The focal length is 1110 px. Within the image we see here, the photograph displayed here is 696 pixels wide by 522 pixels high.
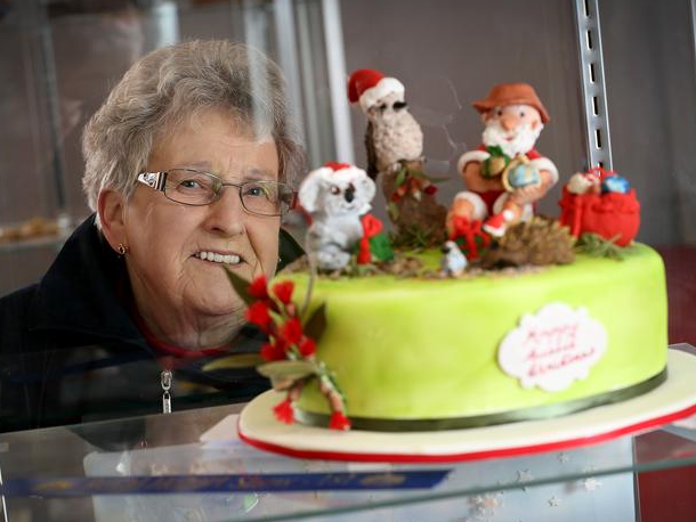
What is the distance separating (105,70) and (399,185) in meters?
0.46

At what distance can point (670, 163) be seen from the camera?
1434 millimetres

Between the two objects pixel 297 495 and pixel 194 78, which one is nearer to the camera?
pixel 297 495

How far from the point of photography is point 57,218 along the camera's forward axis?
1.36 metres

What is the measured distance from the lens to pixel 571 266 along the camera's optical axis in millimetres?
962

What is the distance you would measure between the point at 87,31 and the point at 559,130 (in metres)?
0.59

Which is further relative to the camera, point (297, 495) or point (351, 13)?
point (351, 13)

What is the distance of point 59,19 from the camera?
131 centimetres

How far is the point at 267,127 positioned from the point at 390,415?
537 mm

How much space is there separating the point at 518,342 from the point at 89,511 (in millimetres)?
418

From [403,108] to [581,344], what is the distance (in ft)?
0.96

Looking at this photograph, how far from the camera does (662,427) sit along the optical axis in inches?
38.0

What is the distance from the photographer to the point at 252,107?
1.37 metres

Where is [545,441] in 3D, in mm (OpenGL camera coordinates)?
(161, -147, -903)

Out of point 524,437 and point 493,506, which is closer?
point 524,437

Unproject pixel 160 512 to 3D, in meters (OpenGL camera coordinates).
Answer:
(-0.16, -0.22, -0.98)

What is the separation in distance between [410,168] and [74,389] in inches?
23.2

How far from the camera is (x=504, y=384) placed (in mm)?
941

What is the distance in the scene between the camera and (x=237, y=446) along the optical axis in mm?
1049

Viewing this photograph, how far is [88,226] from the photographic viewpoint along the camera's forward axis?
1.38 meters

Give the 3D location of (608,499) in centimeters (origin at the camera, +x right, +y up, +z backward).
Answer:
(32, -29, -136)
